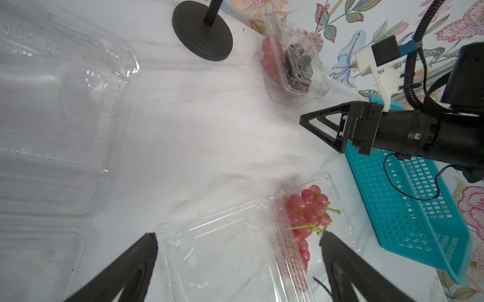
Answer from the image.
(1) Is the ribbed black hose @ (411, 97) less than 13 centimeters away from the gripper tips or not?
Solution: No.
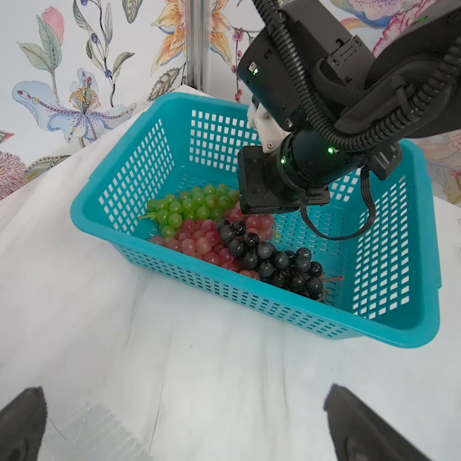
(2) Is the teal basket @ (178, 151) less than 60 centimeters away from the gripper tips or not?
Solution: Yes.
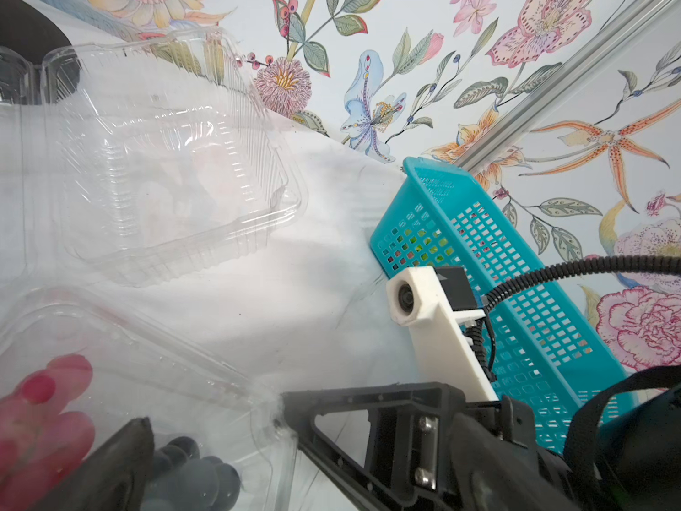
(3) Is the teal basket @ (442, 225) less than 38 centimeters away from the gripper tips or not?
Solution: Yes.
